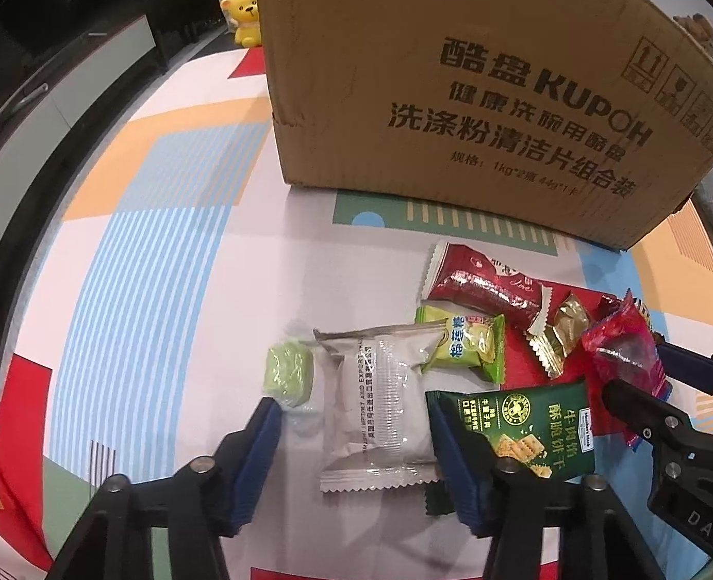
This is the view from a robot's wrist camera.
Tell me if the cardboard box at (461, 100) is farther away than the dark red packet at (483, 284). nope
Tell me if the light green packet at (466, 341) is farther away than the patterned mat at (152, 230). nope
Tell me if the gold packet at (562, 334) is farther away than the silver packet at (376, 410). yep
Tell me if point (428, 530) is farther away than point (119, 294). nope
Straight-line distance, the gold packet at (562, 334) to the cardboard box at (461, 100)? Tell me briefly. The distance is about 0.114 m.
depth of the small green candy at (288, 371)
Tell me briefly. That's 0.121 m.
